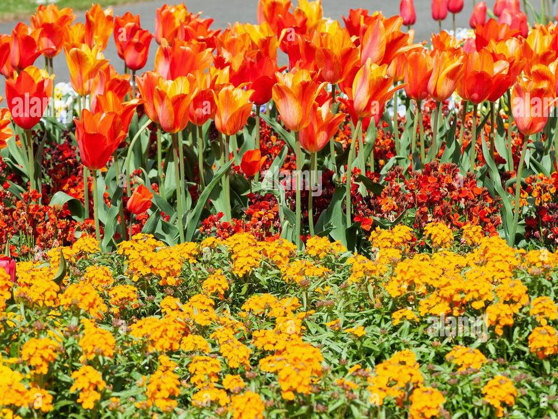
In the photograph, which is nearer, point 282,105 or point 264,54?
point 282,105

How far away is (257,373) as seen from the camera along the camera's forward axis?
2854 mm

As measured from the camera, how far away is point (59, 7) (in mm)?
13146

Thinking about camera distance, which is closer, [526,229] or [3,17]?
[526,229]

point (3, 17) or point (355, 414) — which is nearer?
point (355, 414)

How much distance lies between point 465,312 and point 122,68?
7532 millimetres

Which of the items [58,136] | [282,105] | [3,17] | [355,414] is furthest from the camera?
[3,17]

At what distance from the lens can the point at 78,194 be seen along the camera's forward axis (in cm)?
420

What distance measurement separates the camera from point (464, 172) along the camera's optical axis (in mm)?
4371

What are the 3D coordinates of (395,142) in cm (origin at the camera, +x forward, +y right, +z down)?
(470, 58, -33)

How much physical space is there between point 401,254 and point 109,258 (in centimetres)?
113

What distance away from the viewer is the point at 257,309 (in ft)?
10.2

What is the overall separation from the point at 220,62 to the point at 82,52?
0.60m

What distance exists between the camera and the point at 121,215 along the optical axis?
3882 mm

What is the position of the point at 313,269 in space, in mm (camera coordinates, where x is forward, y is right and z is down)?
(3321, 121, 210)

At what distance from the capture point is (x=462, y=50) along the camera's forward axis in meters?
4.21

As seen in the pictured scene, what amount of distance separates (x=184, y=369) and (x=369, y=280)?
2.39 feet

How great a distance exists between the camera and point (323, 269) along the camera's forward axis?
3.39 metres

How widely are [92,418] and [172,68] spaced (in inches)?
71.4

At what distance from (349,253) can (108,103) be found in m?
1.10

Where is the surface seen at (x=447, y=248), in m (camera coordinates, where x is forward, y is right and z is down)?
(3.68, 0.66, 0.15)

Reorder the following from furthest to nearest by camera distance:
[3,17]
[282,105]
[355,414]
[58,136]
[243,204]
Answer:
[3,17], [58,136], [243,204], [282,105], [355,414]

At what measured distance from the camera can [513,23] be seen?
5.12m
